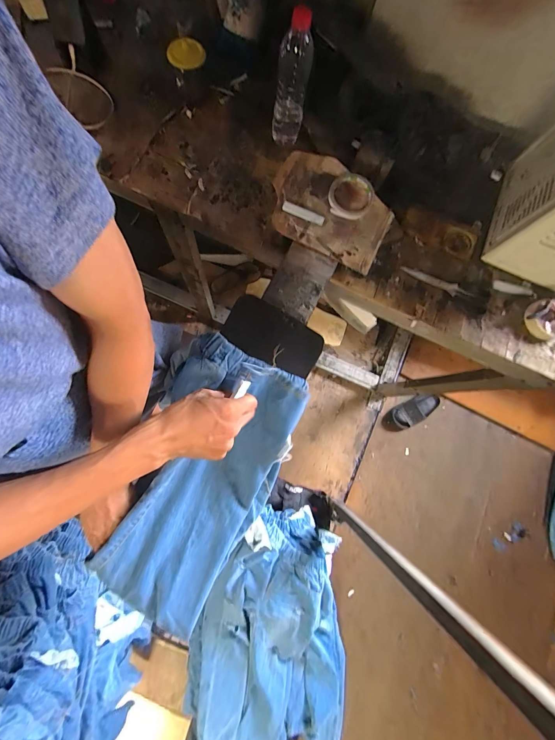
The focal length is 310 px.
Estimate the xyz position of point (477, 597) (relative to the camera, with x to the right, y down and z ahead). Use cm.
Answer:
(82.7, 92.8, 143.5)

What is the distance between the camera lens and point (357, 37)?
0.553m

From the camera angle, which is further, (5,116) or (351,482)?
(351,482)

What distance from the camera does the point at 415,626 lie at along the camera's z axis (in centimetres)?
145.5

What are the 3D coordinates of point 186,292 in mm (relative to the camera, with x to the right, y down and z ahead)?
(-408, -357, 1325)

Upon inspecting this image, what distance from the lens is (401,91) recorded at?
0.571 m

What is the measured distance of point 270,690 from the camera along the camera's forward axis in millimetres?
1250

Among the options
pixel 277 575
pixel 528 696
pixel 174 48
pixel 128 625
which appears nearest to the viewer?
pixel 528 696

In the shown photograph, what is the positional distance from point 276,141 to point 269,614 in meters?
1.479

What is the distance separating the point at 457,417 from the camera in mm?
1537

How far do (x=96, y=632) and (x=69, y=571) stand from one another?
162 millimetres

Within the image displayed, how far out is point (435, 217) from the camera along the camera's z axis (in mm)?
662

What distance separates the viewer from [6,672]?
57.7 cm

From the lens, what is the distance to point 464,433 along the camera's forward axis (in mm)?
1540

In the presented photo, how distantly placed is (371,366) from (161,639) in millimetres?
1430

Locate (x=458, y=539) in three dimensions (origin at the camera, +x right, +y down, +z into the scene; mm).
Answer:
(784, 719, 1475)

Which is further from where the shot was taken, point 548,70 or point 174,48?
point 548,70

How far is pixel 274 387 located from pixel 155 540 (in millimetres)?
289

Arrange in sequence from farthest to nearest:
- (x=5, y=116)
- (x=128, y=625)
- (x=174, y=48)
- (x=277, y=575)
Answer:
(x=277, y=575), (x=128, y=625), (x=174, y=48), (x=5, y=116)

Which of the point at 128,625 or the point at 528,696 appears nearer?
the point at 528,696

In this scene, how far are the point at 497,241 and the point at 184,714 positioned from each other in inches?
74.73

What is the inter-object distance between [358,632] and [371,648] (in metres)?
0.072

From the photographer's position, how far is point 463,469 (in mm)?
1536
